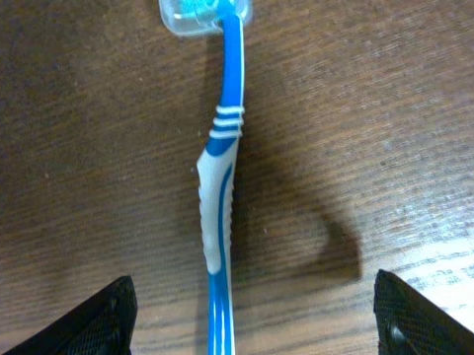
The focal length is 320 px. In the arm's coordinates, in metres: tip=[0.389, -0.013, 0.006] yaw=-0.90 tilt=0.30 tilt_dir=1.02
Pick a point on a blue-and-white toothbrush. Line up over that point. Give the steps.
Blue-and-white toothbrush: pixel (202, 16)
Going straight down, the gripper lands at: (247, 270)
Gap right in the image: about -0.014 m
Gap up in the image: about 0.082 m
Image right, in the arm's axes = (cos(yaw), sin(yaw)) = (cos(-0.90), sin(-0.90)) = (0.622, -0.783)
Image up, in the arm's axes = (-sin(yaw), cos(yaw)) = (0.783, 0.622)
Move = gap right * image right + gap up * image up = -0.014 * (0.622, -0.783) + 0.082 * (0.783, 0.622) = (0.055, 0.062) m
Target = tip + move = (0.389, -0.013) + (0.055, 0.062) = (0.444, 0.049) m
Length of the move = sqrt(0.055^2 + 0.062^2) = 0.083 m
Already lined up (within 0.02 m)? 0.083 >= 0.02, so no
